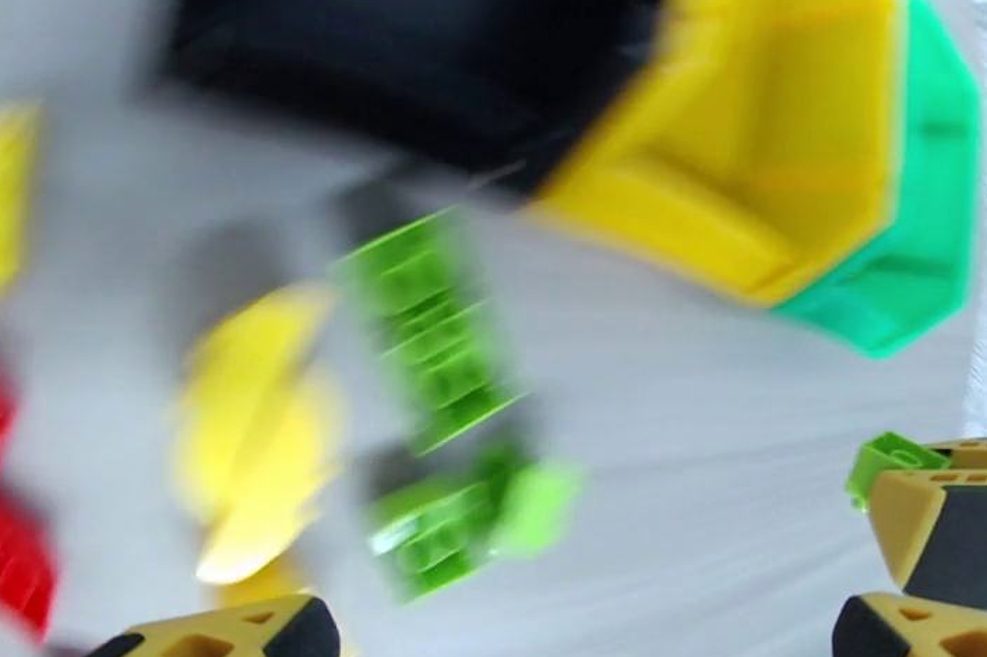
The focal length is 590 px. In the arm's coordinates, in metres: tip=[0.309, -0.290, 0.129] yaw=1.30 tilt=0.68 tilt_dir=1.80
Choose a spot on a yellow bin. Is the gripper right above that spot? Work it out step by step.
Yellow bin: pixel (744, 165)
Spot straight below the gripper: (367, 458)
Gap right in the picture: about 0.168 m
Gap up in the picture: about 0.109 m
Picture right, in the arm's axes = (cos(yaw), sin(yaw)) = (cos(1.30), sin(1.30)) = (0.267, 0.964)
Picture up, in the arm's axes = (-sin(yaw), cos(yaw)) = (-0.964, 0.267)
Move = gap right * picture right + gap up * picture up = 0.168 * (0.267, 0.964) + 0.109 * (-0.964, 0.267) = (-0.060, 0.191) m
Target = tip + move = (0.309, -0.290) + (-0.060, 0.191) = (0.249, -0.099) m
Length of the move = sqrt((-0.060)^2 + 0.191^2) = 0.200 m
Lined up (within 0.02 m)? 0.200 >= 0.02, so no
